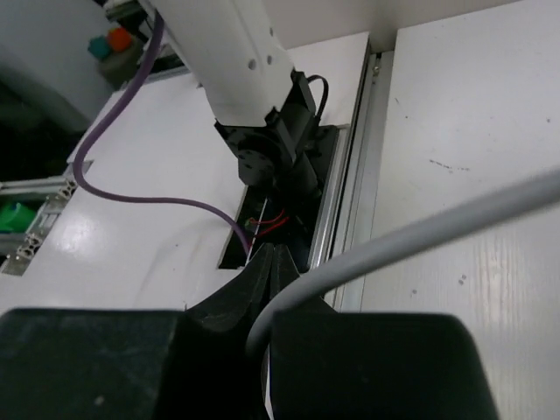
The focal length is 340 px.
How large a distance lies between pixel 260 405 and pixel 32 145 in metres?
2.92

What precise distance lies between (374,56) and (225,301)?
1.747ft

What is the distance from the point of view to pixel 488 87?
38.8 centimetres

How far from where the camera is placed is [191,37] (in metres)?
0.22

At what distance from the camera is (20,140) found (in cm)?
230.4

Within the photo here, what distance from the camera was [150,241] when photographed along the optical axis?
1.562 ft

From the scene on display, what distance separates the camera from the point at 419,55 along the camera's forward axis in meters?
0.46

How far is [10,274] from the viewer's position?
562 millimetres

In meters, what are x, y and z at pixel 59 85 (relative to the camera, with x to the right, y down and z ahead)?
(-1.460, -0.783, 2.176)

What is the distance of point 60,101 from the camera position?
2.23 meters

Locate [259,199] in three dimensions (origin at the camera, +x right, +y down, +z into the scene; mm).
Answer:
(-36, -10, 434)

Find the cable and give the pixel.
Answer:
(437, 229)

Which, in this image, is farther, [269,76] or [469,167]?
[469,167]

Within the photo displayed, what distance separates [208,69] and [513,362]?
305 millimetres

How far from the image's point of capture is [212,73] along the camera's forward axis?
24.3 centimetres

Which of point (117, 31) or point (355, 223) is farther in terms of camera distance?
point (117, 31)

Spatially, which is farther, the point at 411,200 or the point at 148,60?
the point at 411,200

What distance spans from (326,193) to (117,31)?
2.37 metres
